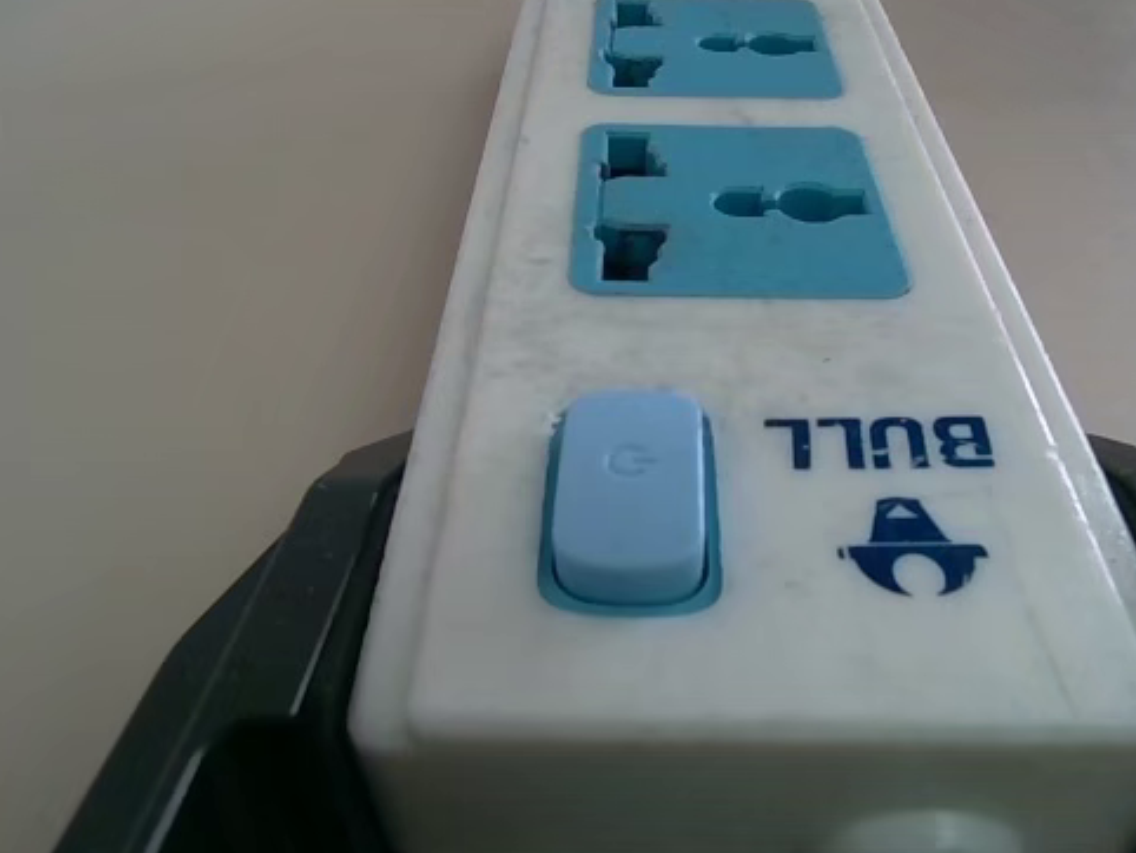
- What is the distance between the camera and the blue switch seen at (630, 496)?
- The camera is 6 cm from the blue switch seen at (630, 496).
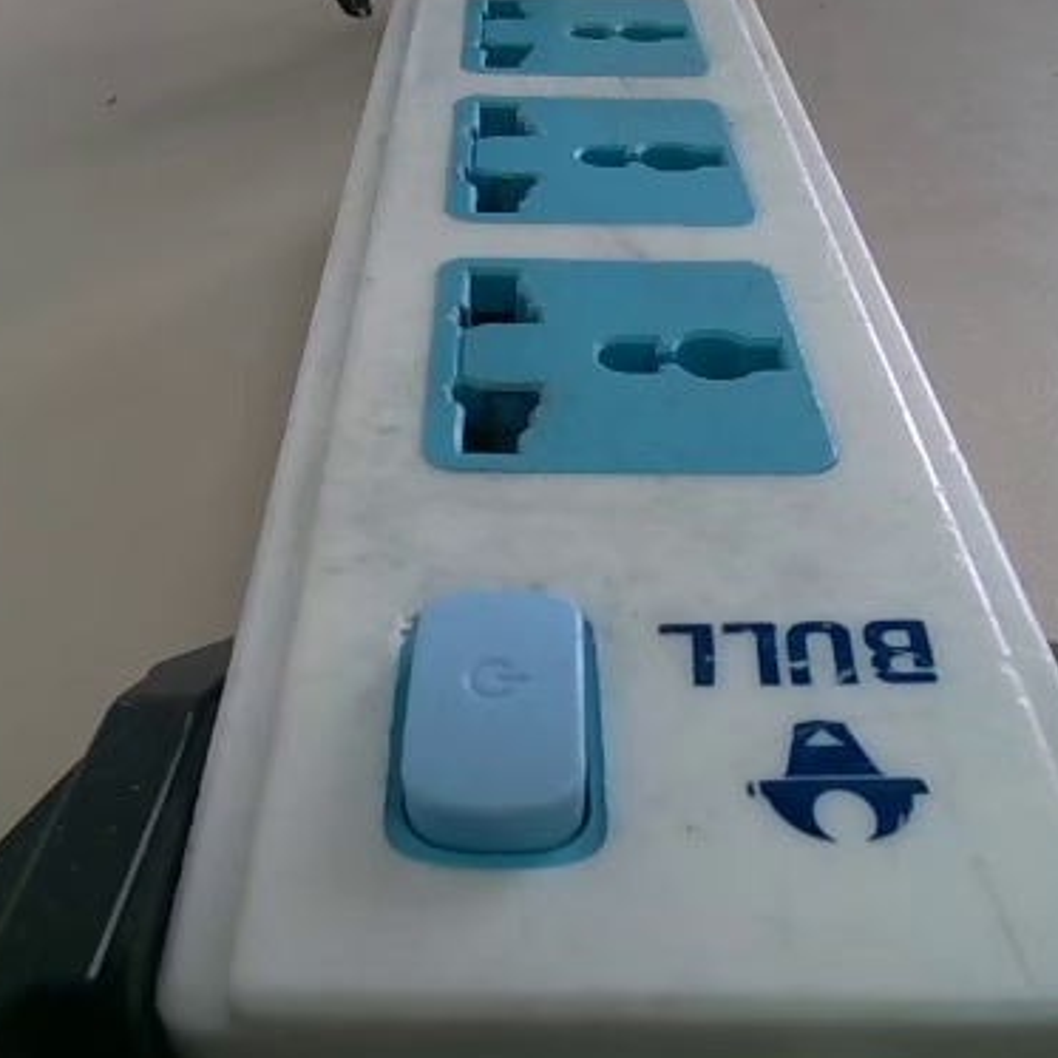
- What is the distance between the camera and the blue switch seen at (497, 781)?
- The camera is 6 cm from the blue switch seen at (497, 781).
